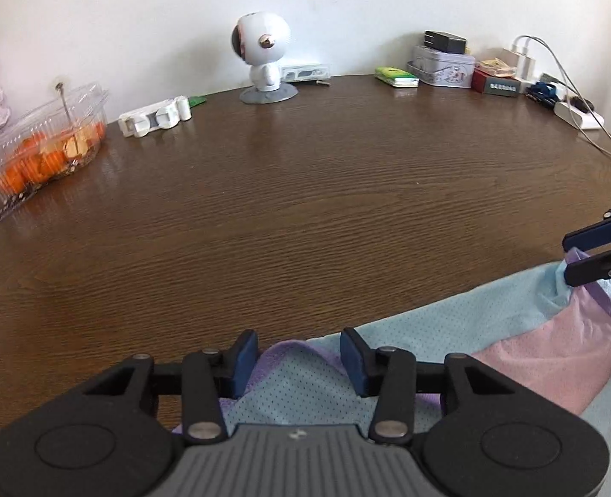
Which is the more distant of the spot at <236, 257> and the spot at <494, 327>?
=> spot at <236, 257>
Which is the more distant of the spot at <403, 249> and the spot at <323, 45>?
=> spot at <323, 45>
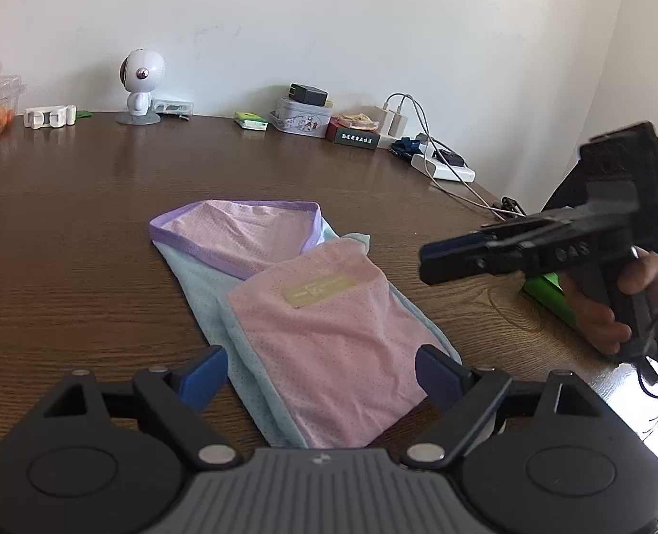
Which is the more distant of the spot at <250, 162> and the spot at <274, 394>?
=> spot at <250, 162>
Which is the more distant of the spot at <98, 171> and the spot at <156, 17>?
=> spot at <156, 17>
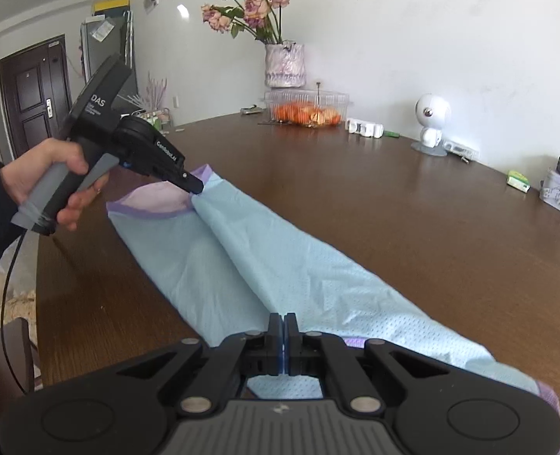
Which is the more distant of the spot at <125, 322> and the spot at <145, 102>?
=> spot at <145, 102>
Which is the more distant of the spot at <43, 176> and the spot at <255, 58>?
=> spot at <255, 58>
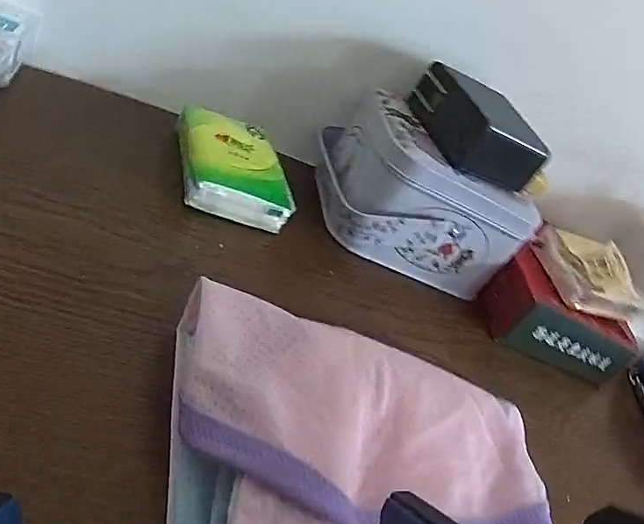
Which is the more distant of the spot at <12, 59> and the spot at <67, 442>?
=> spot at <12, 59>
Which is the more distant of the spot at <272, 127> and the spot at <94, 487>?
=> spot at <272, 127>
